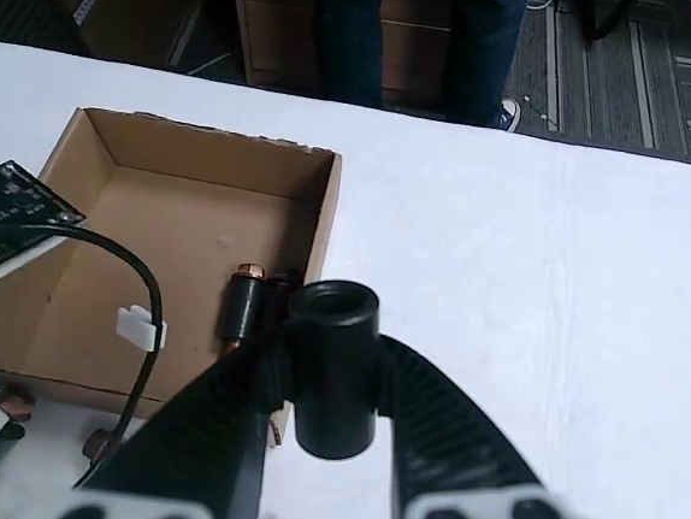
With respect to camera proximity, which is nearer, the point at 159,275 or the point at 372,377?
the point at 372,377

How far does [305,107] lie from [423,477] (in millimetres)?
336

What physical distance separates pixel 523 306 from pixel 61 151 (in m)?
0.28

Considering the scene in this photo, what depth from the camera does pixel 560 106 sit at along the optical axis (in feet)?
4.28

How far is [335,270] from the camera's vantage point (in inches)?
12.79

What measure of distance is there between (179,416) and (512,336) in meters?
0.24

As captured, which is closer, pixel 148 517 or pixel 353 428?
pixel 148 517

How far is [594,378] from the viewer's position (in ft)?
0.98

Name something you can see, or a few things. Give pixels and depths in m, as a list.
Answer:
- black sleeve (334, 393): 0.127 m
- box (198, 196): 0.347 m

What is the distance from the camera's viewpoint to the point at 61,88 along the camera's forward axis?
0.39 m

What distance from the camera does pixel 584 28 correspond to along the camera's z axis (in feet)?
4.72

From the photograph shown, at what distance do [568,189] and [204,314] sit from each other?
0.25m

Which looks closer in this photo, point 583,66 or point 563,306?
point 563,306

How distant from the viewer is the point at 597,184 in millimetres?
366

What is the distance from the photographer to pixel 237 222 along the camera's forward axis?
34.0 centimetres

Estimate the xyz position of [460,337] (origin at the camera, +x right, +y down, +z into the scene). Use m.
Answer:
(0.066, 0.045, 0.308)

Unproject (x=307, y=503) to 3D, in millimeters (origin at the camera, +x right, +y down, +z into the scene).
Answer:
(-18, 118, 262)

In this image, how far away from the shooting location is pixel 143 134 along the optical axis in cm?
32.9
